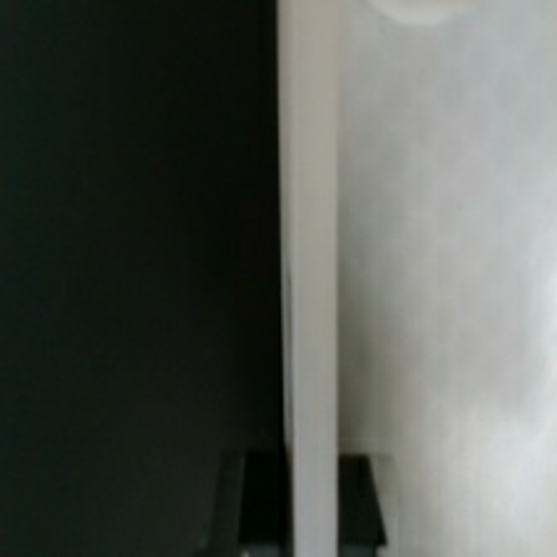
Q: Next, the distance between the spot at pixel column 128, row 389 and the spot at pixel column 11, row 520. In metres, please.
A: 0.04 m.
Q: The spot at pixel column 18, row 476: more than 0.06 m from the lens or not?
A: Yes.
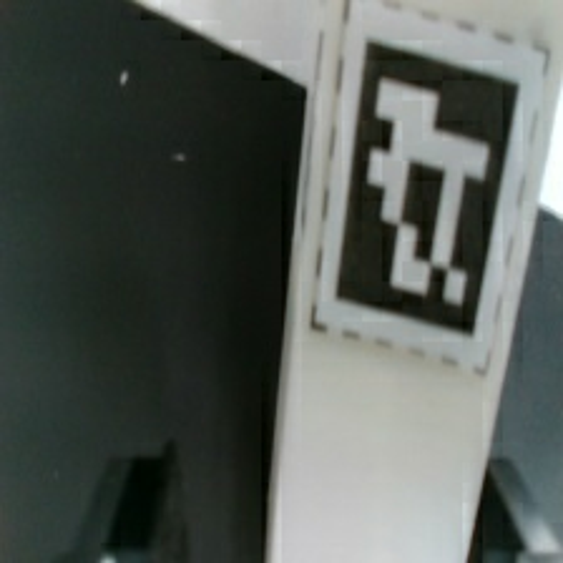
Q: Next, the distance between the spot at pixel column 61, row 43 and the spot at pixel column 235, row 89. In metres, please.
A: 0.03 m.
Q: The spot at pixel column 61, row 43: more than 0.2 m from the lens or not?
A: No.
